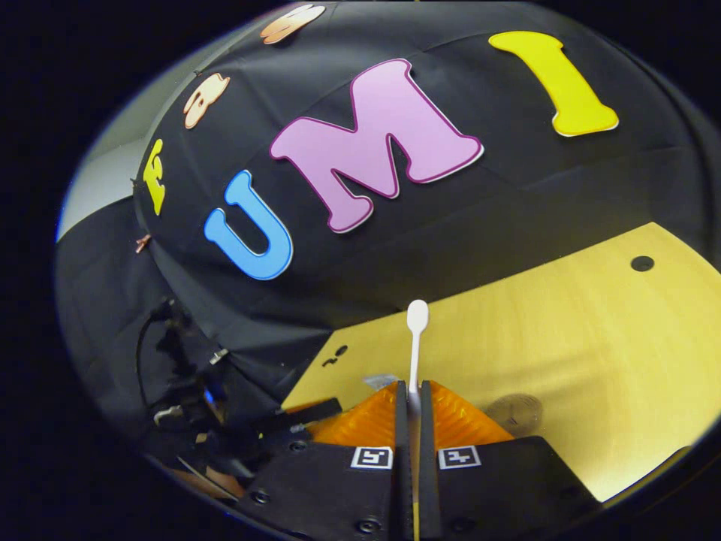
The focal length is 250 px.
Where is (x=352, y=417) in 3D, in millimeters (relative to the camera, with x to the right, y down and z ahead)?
(-7, 78, 95)

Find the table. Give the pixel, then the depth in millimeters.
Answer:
(598, 338), 210 millimeters

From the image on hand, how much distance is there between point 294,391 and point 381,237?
1.997 ft

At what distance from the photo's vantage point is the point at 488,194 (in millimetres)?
386

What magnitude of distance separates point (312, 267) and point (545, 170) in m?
0.59

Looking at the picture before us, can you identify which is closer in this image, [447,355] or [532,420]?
[532,420]

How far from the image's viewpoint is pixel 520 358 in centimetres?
29.9

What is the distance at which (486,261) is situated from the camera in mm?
483

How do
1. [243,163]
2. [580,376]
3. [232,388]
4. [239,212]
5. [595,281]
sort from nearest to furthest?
[580,376]
[595,281]
[243,163]
[239,212]
[232,388]

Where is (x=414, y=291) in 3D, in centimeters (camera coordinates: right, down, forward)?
(13.5, 6.0, 59.9)

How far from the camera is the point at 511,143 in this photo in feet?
1.02

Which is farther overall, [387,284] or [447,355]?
[387,284]

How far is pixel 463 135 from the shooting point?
333 mm

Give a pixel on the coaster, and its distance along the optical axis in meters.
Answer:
(519, 412), 0.218 meters

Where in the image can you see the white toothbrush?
[414,342]

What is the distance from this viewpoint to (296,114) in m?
0.39

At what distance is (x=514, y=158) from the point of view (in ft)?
1.07

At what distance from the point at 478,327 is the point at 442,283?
15.9 centimetres

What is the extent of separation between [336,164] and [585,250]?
581 millimetres

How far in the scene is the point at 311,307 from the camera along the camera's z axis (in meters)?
0.76
